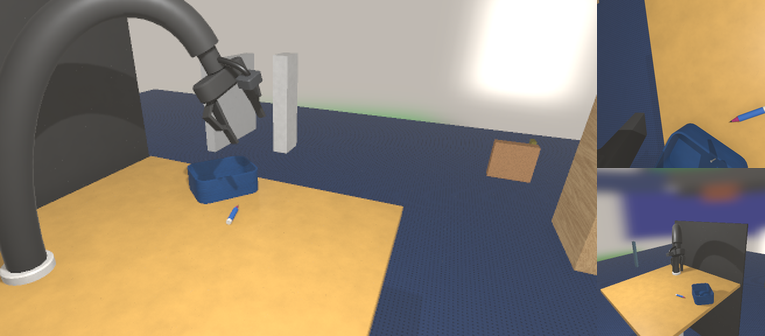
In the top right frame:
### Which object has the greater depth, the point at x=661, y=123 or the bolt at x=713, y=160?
The point at x=661, y=123

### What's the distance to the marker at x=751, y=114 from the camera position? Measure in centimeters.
29.4 centimeters

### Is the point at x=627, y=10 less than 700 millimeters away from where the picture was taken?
No

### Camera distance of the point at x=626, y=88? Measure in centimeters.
168.1 centimeters

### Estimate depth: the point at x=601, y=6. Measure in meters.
1.866 meters

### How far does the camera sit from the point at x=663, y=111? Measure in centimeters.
40.6 centimeters

